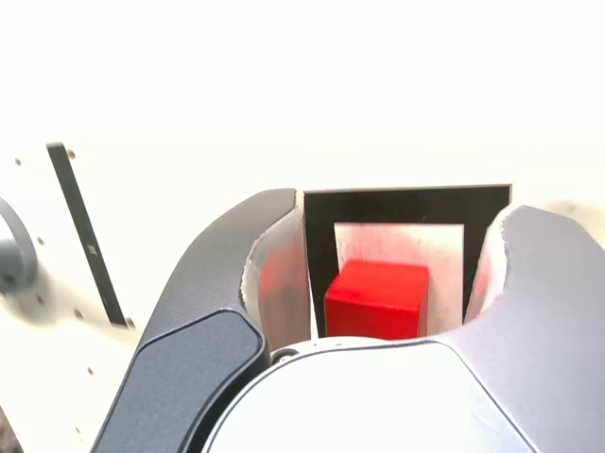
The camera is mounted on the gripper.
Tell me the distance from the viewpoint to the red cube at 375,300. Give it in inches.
I'd estimate 6.1 inches.
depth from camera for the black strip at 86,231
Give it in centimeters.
Approximately 27.5 centimeters.
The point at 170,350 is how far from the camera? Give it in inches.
Depth: 2.6 inches.
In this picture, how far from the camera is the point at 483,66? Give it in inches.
Its depth is about 5.6 inches.
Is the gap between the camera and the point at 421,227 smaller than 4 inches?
No.
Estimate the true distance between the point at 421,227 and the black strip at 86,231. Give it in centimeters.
Roughly 23.9 centimeters.
